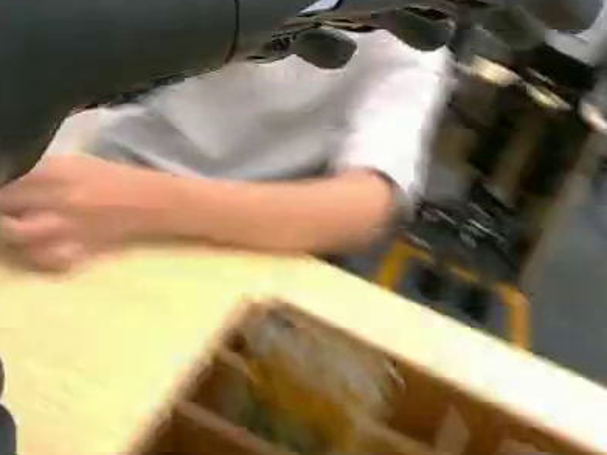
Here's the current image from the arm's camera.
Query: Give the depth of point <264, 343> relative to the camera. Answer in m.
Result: 0.263 m.
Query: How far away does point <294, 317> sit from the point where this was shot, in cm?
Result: 25.6 cm.
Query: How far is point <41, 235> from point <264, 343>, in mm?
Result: 265 mm.
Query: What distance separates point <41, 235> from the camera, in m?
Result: 0.476 m.
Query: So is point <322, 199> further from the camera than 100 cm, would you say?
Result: No.
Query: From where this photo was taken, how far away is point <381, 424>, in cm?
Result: 25.6 cm.
